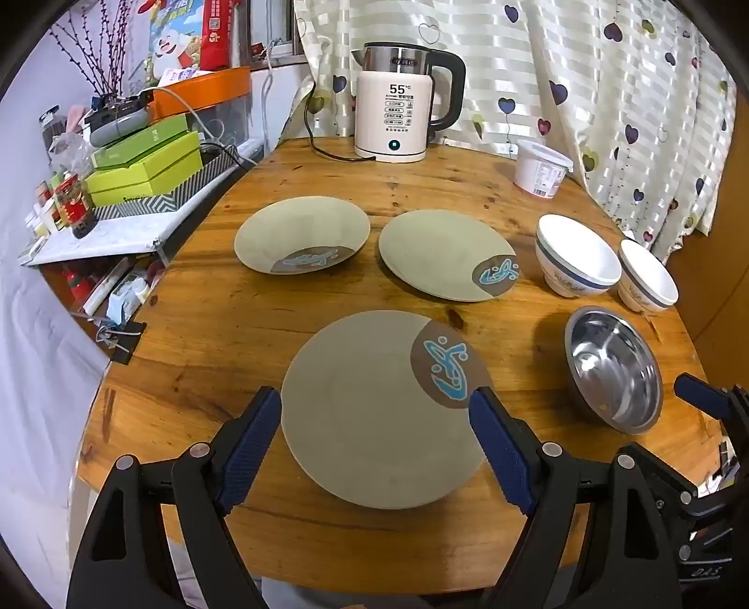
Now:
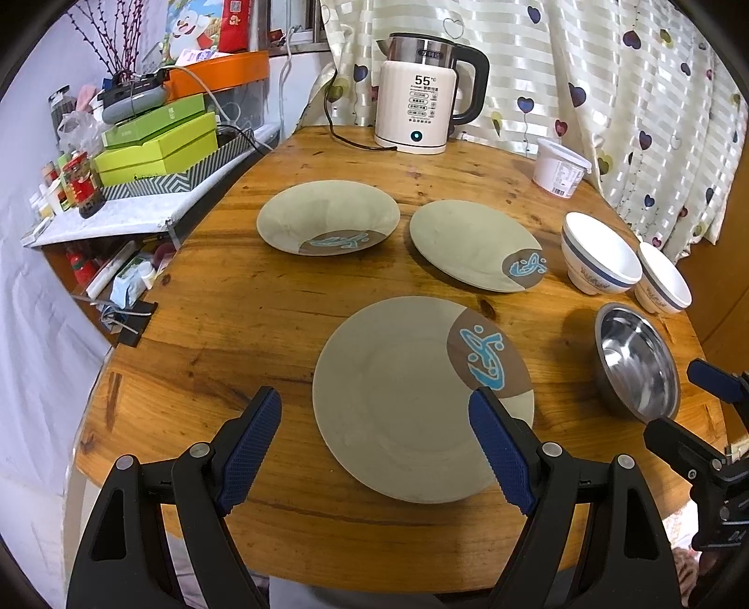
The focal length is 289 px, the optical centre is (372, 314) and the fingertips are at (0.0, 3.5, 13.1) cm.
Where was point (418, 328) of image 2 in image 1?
[382, 342]
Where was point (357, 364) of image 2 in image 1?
[323, 378]
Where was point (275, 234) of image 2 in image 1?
[250, 255]
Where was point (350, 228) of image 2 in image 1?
[321, 245]
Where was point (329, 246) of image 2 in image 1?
[300, 264]
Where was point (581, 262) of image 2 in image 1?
[554, 266]
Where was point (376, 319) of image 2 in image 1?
[341, 335]
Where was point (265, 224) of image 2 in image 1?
[241, 245]
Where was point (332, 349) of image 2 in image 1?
[298, 365]
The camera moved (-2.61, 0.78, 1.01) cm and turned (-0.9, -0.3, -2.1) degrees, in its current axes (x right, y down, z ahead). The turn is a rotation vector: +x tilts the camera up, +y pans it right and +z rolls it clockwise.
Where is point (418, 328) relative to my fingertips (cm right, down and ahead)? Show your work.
Match in image 1: (382, 342)
Lens distortion: small
Without the rotation = (382, 342) rotated by (0.9, 0.3, 2.1) degrees = (383, 338)
Parallax in x = 383 − 418 = -35 px
Pixels from centre = 383 − 372 = 11 px
Depth = (focal length × move right − pixels from centre × move ahead) / parallax = (289 × (-2.61) − 11 × 1.01) / (-35) = (-754.29 − 11.11) / (-35) = -765.4 / (-35) = 21.9 cm
Right of the camera = (x − centre x) × depth / focal length = (418 − 372) × 21.9 / 289 = 3.5 cm
Down from the camera = (y − centre y) × depth / focal length = (328 − 314) × 21.9 / 289 = 1.1 cm
Offset = (right, down, depth) − fingertips = (3.5, 1.1, 21.9) − (0.0, 3.5, 13.1) = (3.5, -2.4, 8.8) cm
Between the fingers? no
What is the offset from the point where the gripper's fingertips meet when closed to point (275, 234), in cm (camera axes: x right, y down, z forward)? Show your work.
Match in image 1: (250, 255)
Lens distortion: too large to triangulate
Estimated depth ≈ 26.2 cm
Right of the camera ≈ -9.5 cm
Down from the camera ≈ -7.8 cm
Offset = (right, down, depth) − fingertips = (-9.5, -7.8, 26.2) − (0.0, 3.5, 13.1) = (-9.5, -11.3, 13.1) cm
Between the fingers? no
